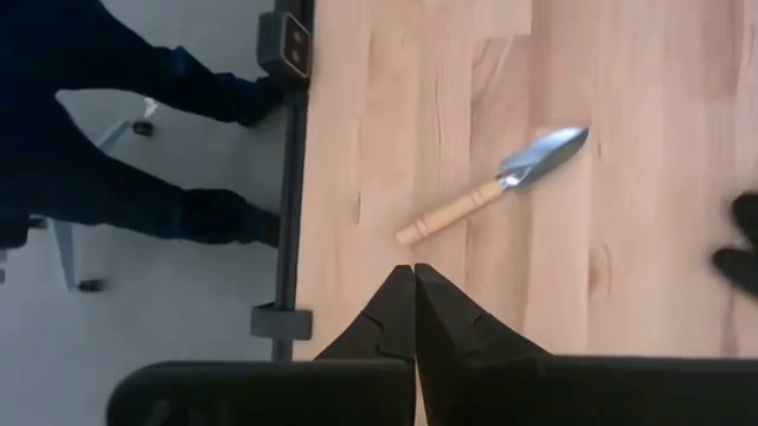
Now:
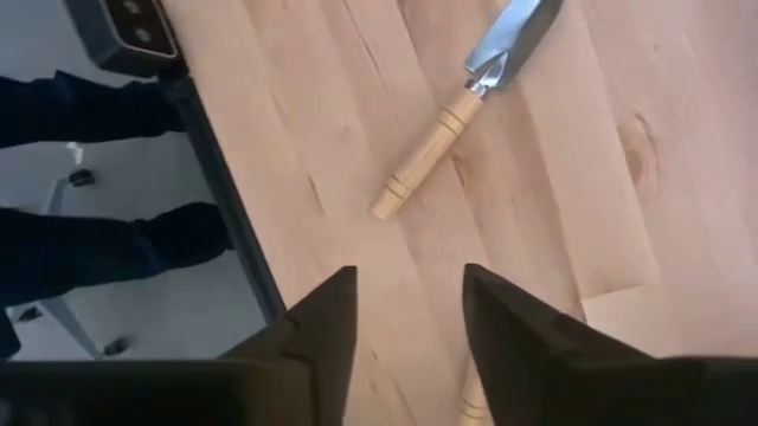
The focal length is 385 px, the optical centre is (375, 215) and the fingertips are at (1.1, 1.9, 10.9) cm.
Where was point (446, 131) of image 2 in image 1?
[470, 201]
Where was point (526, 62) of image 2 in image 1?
[542, 177]
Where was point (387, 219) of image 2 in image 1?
[404, 245]
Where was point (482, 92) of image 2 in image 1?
[504, 186]
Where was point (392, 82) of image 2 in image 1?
[446, 155]
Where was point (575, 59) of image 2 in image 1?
[575, 190]
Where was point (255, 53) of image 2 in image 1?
[360, 98]
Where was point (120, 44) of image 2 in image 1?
[281, 56]
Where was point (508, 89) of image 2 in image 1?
[523, 191]
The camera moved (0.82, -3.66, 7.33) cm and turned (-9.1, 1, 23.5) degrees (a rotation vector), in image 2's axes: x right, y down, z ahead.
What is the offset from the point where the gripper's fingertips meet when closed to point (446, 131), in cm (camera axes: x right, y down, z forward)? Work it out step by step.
In image 1: (470, 201)
Lens distortion: small
With the camera's turn undone = (470, 201) rotated by (9.1, -1, -23.5) degrees = (439, 104)
Disparity in y = 104 - 131 = -27 px
Pixels from centre = 104 - 215 = -111 px
Depth = (focal length * move down - pixels from centre * move ahead) / disparity = (385 * (-3.66) - (-111) * 7.33) / (-27) = (-1409.1 - (-813.63)) / (-27) = -595.47 / (-27) = 22.1 cm
Right of the camera = (x - centre x) * depth / focal length = (446 - 375) * 22.1 / 385 = 4.1 cm
Down from the camera = (y - centre y) * depth / focal length = (131 - 215) * 22.1 / 385 = -4.8 cm
From the fingertips = (right, down, depth) - fingertips = (4.1, -4.8, 22.1) - (1.1, 1.9, 10.9) = (3.0, -6.7, 11.2) cm
Would the fingertips close on that exact spot? no
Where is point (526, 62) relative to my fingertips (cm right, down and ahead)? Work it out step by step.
In image 1: (542, 177)
Lens distortion: small
With the camera's turn undone = (542, 177) rotated by (9.1, -1, -23.5) degrees = (499, 51)
Disparity in x = 499 - 526 = -27 px
Pixels from centre = 499 - 375 = 124 px
Depth = (focal length * move right - pixels from centre * move ahead) / disparity = (385 * 0.82 - 124 * 7.33) / (-27) = (315.7 - 908.92) / (-27) = -593.22 / (-27) = 22.0 cm
Right of the camera ≈ 8.7 cm
Down from the camera ≈ -8.9 cm
From the fingertips = (right, down, depth) - fingertips = (8.7, -8.9, 22.0) - (1.1, 1.9, 10.9) = (7.6, -10.8, 11.1) cm
Would the fingertips close on that exact spot? no
